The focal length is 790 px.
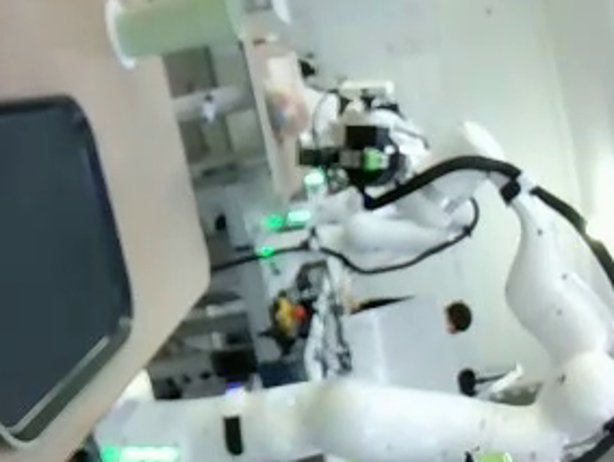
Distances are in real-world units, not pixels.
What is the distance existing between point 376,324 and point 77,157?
2083mm

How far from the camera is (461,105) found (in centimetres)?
513.6

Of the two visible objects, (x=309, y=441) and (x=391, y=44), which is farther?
(x=391, y=44)

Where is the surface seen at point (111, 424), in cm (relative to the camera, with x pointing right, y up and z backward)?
(-27.2, -27.7, -107.9)

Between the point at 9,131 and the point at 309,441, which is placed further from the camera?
the point at 309,441

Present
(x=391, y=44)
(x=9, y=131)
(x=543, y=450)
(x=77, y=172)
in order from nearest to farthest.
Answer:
(x=9, y=131) → (x=77, y=172) → (x=543, y=450) → (x=391, y=44)

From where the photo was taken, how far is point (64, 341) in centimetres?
67.5

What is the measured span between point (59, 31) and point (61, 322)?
0.324 metres

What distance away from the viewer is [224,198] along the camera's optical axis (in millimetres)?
2450

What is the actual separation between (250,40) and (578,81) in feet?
11.174

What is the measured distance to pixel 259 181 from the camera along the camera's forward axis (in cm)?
255.2

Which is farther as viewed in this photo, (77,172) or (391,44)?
(391,44)

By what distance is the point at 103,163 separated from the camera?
0.817 m

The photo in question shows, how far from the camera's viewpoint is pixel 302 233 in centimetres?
266.6

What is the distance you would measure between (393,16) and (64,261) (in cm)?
459.5

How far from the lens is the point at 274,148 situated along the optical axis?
224.3cm

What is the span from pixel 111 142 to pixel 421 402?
52.4 cm

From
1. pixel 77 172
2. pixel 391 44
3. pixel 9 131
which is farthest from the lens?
pixel 391 44

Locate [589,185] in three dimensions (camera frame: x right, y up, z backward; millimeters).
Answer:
(1919, 295, -5134)

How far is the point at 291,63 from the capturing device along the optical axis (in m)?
2.372

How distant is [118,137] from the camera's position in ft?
3.035

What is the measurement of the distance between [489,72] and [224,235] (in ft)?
10.555

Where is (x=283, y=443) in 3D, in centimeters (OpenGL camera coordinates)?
(-2.8, -29.5, -107.3)
